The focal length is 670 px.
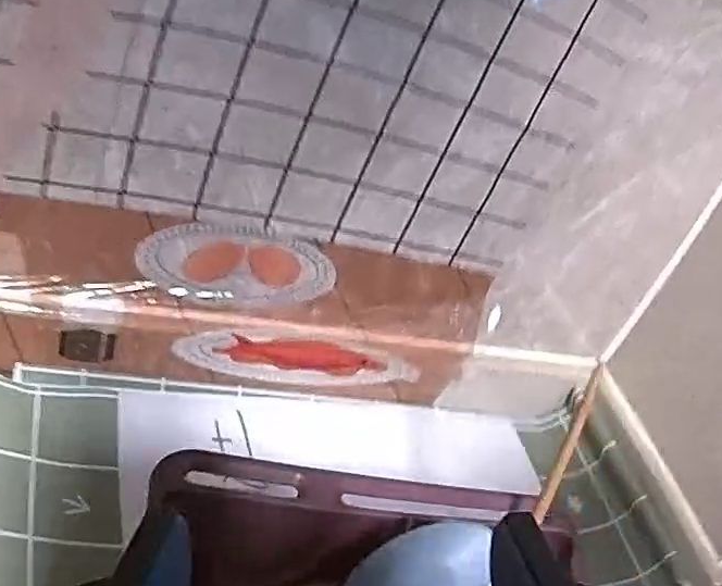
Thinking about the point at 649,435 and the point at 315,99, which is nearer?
the point at 315,99

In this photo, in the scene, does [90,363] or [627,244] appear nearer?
[90,363]

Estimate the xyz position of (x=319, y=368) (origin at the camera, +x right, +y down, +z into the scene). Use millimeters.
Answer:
(-27, 48, 426)

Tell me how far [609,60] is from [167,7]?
24.0 cm

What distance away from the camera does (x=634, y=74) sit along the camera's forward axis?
35.9cm

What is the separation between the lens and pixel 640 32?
34.2 cm

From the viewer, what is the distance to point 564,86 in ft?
1.164

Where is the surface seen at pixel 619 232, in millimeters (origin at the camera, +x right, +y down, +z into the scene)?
(180, -44, 441)

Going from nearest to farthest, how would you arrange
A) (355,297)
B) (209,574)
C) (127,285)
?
1. (209,574)
2. (127,285)
3. (355,297)

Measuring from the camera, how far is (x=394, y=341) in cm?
43.8

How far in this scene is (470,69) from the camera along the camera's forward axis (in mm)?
335

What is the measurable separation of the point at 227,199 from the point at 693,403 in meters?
0.351

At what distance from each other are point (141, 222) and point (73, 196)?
40 millimetres

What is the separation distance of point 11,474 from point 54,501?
2.8 cm

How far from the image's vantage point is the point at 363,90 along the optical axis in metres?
0.328

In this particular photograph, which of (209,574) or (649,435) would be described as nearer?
(209,574)

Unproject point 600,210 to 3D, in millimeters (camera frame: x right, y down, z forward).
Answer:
(159, -57, 424)

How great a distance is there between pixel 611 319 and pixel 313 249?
25.7 cm

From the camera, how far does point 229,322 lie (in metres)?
0.394

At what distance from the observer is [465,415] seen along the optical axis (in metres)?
0.494

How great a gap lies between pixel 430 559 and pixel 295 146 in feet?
0.705

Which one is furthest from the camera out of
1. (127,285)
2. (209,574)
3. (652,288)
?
(652,288)

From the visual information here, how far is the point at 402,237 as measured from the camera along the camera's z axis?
0.396m
